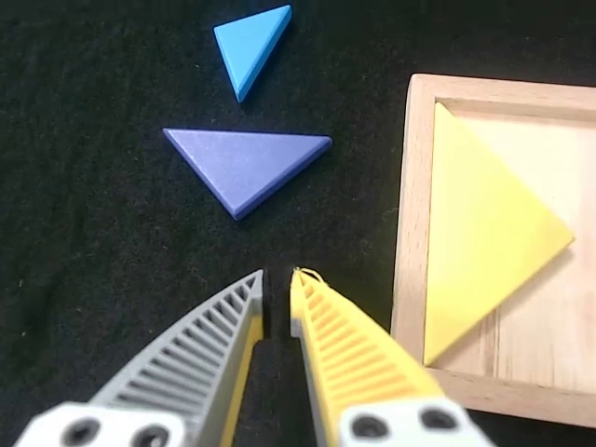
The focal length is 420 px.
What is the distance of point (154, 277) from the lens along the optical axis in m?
0.156

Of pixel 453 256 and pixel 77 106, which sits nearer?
pixel 453 256

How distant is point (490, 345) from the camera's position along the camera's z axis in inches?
5.53

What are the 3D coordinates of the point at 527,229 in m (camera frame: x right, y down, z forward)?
(0.083, 0.004, 0.148)

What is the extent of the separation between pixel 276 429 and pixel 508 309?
8.7 cm

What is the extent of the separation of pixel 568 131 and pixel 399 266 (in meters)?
0.084

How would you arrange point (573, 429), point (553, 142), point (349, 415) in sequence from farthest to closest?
point (553, 142), point (573, 429), point (349, 415)

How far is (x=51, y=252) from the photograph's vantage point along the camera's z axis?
0.162 metres

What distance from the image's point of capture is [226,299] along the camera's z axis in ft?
0.392

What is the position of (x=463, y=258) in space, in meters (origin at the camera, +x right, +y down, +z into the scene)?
(0.061, 0.014, 0.147)

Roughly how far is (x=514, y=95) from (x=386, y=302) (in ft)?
0.313

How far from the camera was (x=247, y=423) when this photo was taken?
141 mm

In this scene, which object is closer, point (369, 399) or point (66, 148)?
point (369, 399)

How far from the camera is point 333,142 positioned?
0.167 m

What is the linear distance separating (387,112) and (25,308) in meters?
0.156

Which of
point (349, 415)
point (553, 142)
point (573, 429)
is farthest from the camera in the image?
point (553, 142)

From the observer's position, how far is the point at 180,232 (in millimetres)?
161

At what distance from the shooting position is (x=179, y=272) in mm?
156

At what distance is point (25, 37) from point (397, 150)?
17.3 cm

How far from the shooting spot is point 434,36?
0.580 feet

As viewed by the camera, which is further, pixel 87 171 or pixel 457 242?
pixel 87 171

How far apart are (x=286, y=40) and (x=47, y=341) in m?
0.150

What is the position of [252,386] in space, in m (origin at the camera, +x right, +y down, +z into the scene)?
(-0.012, 0.057, 0.144)
